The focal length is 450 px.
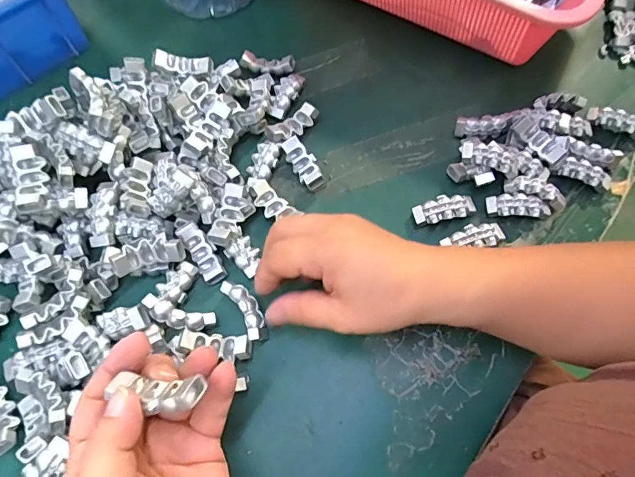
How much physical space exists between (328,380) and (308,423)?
0.095 ft

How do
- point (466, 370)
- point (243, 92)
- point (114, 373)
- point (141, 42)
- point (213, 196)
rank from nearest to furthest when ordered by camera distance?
point (114, 373) → point (466, 370) → point (213, 196) → point (243, 92) → point (141, 42)

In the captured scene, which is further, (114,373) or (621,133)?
(621,133)

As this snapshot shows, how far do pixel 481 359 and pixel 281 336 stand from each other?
139 millimetres

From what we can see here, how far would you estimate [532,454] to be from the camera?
198 millimetres

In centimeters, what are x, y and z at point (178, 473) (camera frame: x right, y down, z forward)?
(-7.0, 11.8, 23.0)

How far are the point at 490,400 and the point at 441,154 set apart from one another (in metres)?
0.195

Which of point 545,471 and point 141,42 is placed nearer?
point 545,471

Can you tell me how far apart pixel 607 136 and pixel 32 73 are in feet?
1.661

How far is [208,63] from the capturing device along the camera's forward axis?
15.21 inches

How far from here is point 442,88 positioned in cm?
40.4

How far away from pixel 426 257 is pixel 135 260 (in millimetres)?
199

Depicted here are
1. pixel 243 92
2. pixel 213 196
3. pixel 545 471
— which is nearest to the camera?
pixel 545 471

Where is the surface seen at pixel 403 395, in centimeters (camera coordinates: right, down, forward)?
(5.8, 10.5, 29.7)

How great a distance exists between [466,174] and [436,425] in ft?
0.616

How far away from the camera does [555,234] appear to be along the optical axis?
0.341 metres

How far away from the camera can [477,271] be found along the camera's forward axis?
0.268 m

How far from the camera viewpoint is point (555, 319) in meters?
0.263

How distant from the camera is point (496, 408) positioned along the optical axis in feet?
0.964

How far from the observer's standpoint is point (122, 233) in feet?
1.089

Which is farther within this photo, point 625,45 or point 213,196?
point 625,45

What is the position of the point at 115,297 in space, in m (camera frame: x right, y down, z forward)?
(-0.144, 0.042, 0.331)

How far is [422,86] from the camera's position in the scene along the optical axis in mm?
400
